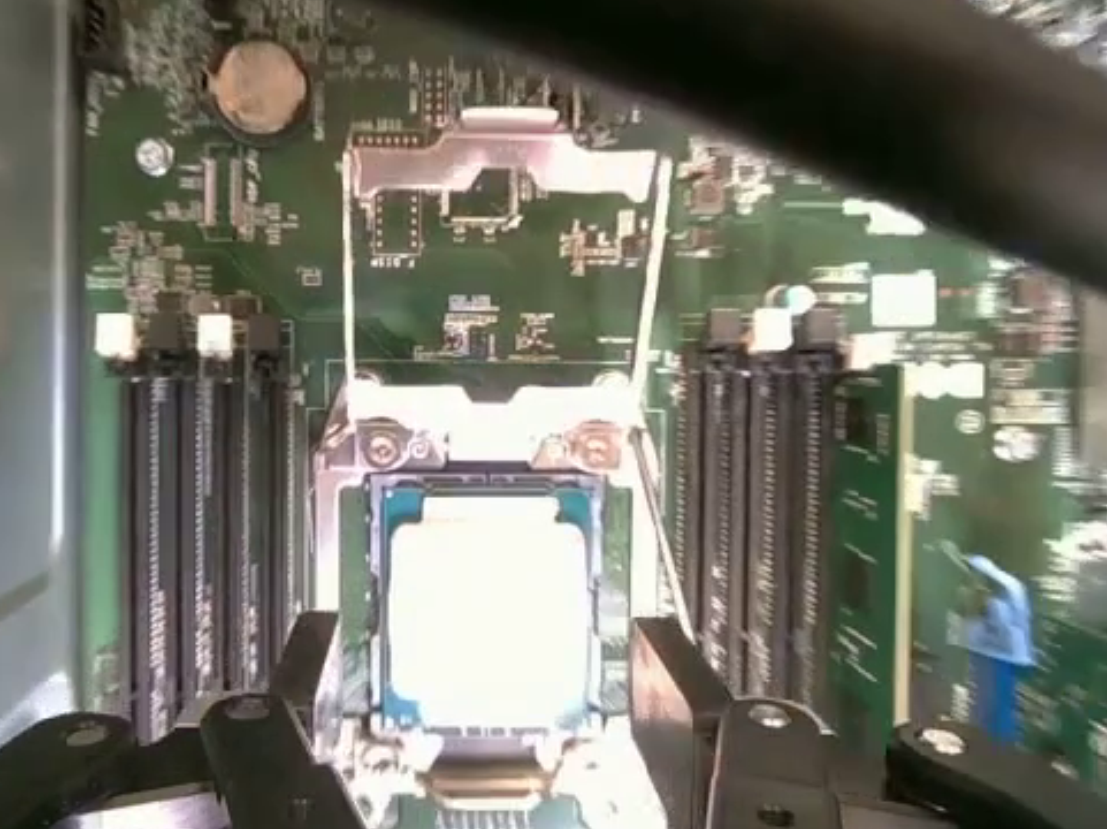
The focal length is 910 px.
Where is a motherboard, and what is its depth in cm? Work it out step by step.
Location: (479, 360)
Edges: (86, 412), (1080, 412)
Span in the image = 1080 - 86 = 994 px
True span ~ 22.4 cm
Depth = focal length * true span / span in the image = 910 * 22.4 / 994 = 20.5 cm
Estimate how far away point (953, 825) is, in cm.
9.1
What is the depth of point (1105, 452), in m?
0.20
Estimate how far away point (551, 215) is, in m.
0.20
